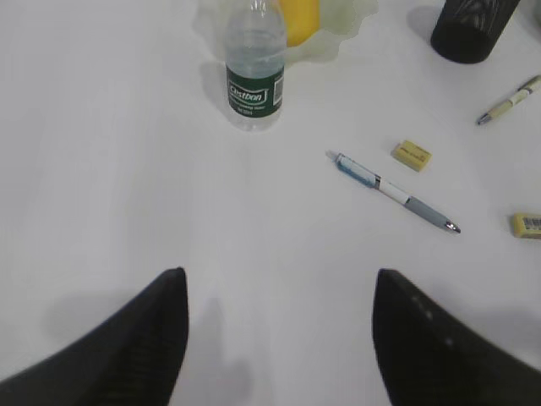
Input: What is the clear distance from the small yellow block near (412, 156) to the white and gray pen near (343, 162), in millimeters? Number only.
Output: 35
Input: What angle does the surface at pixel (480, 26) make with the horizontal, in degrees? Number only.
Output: 90
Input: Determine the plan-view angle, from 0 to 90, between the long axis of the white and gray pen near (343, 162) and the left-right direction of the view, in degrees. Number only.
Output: 41
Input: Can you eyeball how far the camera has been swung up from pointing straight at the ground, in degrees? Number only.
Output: 32
